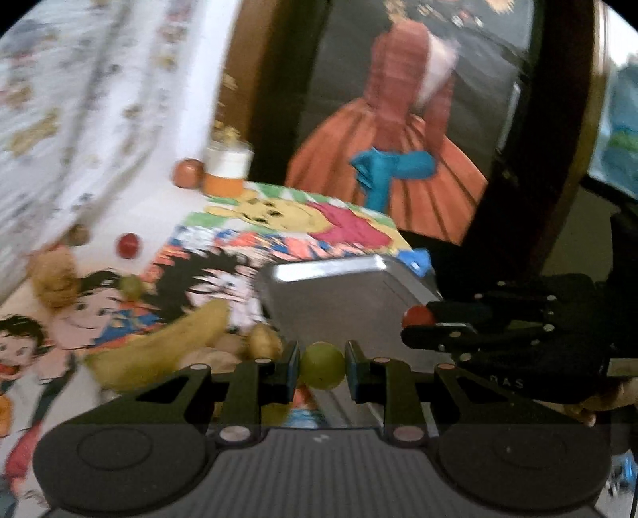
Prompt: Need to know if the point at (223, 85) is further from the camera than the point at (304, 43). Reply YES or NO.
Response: NO.

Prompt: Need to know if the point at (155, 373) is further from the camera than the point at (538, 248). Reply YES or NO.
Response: NO.

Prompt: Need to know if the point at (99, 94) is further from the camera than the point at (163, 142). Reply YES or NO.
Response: NO.

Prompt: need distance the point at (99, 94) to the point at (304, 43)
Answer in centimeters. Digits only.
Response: 58.7

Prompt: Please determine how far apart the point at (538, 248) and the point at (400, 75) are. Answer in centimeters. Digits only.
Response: 61.5

